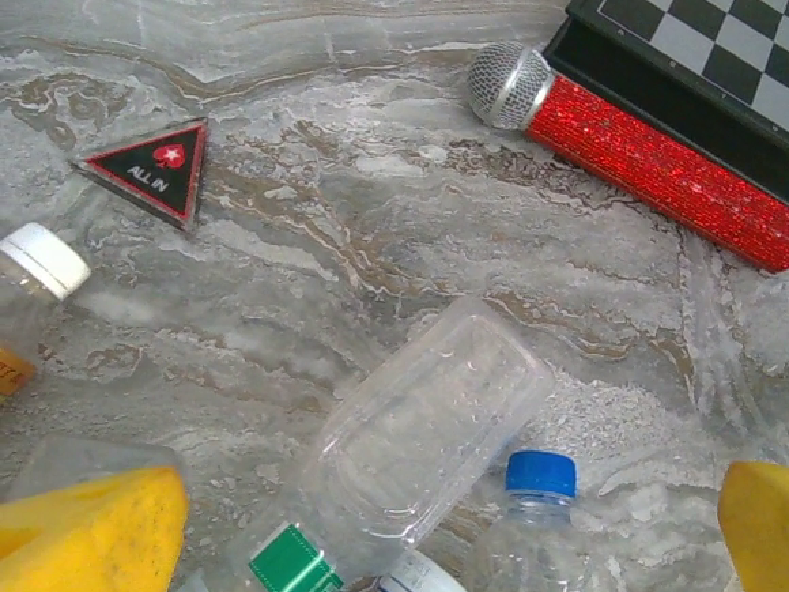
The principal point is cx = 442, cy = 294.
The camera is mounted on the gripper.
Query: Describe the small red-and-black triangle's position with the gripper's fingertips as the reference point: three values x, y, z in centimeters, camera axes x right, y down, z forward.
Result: [-14.5, -9.9, 17.3]
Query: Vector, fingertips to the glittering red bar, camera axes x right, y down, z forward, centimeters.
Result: [7.7, -13.5, 21.6]
